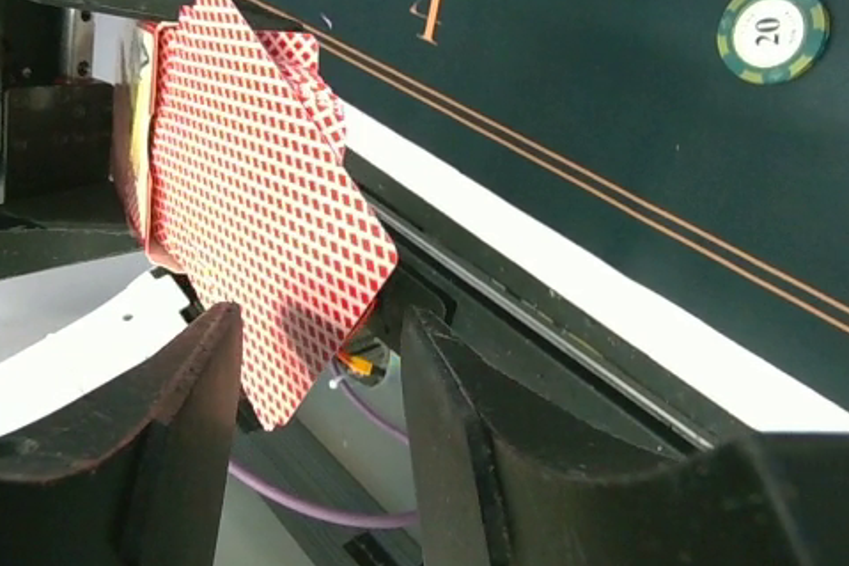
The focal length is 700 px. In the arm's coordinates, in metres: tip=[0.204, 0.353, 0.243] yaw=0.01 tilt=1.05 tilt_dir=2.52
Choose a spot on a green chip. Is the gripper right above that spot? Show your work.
Green chip: pixel (773, 29)
Where the gripper would land: (321, 317)
Gap right in the picture: about -0.020 m (as if seen from straight overhead; perspective puts the point's pixel right of the landing spot)
Gap up in the picture: about 0.053 m
Picture right, in the arm's axes = (cos(yaw), sin(yaw)) = (cos(0.01), sin(0.01)) = (1.000, 0.010)
Picture up, in the arm's axes = (-sin(yaw), cos(yaw)) = (-0.010, 1.000)
Move = gap right * picture right + gap up * picture up = -0.020 * (1.000, 0.010) + 0.053 * (-0.010, 1.000) = (-0.021, 0.053) m
Target = tip + move = (0.204, 0.353) + (-0.021, 0.053) = (0.183, 0.406) m
Distance to move = sqrt((-0.021)^2 + 0.053^2) = 0.057 m
Lined up (within 0.02 m)? 0.057 >= 0.02, so no
